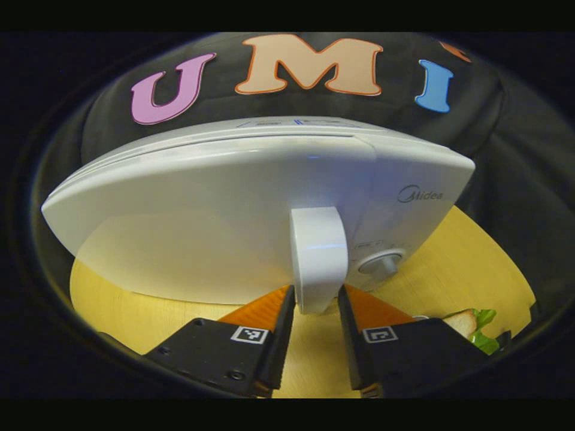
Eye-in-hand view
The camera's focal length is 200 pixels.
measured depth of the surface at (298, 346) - 16.1cm
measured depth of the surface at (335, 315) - 19.2cm
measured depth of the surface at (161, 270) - 13.7cm
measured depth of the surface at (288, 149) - 7.5cm
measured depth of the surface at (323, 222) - 8.8cm
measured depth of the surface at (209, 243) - 11.1cm
